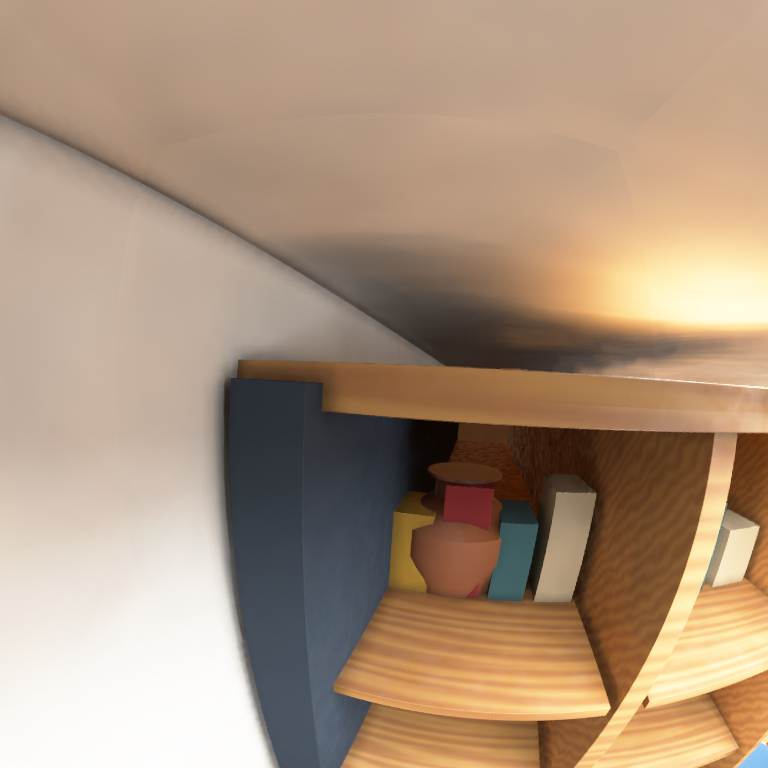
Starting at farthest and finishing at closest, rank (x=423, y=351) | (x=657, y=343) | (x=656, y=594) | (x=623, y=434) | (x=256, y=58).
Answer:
(x=423, y=351) > (x=657, y=343) > (x=623, y=434) > (x=656, y=594) > (x=256, y=58)

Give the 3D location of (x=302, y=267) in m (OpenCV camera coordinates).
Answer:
(-0.166, -0.237, 0.660)

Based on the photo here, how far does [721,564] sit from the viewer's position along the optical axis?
2.119 feet

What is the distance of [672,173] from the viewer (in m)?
0.212

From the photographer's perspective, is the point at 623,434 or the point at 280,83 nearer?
the point at 280,83

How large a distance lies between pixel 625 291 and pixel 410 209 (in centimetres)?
52.2

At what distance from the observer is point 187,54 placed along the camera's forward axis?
13.4cm

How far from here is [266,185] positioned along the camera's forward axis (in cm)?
34.5

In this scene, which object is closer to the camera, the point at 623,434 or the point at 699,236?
the point at 699,236

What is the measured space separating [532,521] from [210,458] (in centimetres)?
85.1

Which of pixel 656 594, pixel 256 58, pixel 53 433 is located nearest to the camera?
pixel 256 58

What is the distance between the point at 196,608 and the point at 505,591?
2.793 ft

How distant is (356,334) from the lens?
3.437 ft

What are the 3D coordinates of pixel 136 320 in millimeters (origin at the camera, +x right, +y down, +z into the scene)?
(-291, -75, 328)

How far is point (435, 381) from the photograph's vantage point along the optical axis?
1.440ft

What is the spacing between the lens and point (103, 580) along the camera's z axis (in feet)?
0.853

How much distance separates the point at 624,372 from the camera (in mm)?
2691

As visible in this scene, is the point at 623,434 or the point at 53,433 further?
the point at 623,434

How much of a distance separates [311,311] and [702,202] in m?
0.747

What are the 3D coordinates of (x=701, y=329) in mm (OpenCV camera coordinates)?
(1006, -173, 753)

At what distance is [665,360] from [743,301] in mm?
1401

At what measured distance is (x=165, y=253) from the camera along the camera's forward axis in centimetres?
35.6

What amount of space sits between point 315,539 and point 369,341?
0.799 metres
